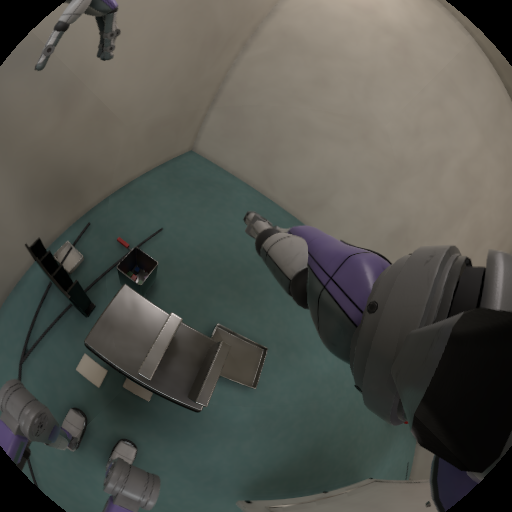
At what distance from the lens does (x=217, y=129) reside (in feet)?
4.131

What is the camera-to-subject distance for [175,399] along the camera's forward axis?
0.989ft

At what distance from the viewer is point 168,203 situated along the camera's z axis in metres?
1.001

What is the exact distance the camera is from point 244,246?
1120mm

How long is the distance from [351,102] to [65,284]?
1.754m

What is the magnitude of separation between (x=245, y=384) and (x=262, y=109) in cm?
162.5

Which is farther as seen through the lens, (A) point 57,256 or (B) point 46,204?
(A) point 57,256

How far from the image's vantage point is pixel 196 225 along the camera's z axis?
1.022m

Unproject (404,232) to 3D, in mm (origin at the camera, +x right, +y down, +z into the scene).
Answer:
(1323, -209, 1345)

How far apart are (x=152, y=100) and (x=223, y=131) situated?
0.725m

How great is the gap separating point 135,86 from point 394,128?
1.517m

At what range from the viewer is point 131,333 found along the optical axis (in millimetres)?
333

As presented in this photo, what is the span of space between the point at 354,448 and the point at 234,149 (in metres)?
2.301

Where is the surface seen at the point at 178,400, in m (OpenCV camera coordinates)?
(-0.164, 0.307, 0.303)

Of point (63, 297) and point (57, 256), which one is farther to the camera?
point (57, 256)

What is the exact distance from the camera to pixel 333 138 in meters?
1.086

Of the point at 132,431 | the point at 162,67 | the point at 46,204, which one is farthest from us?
the point at 162,67

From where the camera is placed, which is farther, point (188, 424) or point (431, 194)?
point (431, 194)

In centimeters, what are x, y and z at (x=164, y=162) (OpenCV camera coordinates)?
(-66.6, -68.0, 117.3)

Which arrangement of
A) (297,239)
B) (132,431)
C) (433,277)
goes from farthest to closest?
(132,431)
(297,239)
(433,277)

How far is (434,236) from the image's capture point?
1234 millimetres

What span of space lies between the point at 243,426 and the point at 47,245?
3.786 ft

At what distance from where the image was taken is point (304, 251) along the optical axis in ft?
0.314
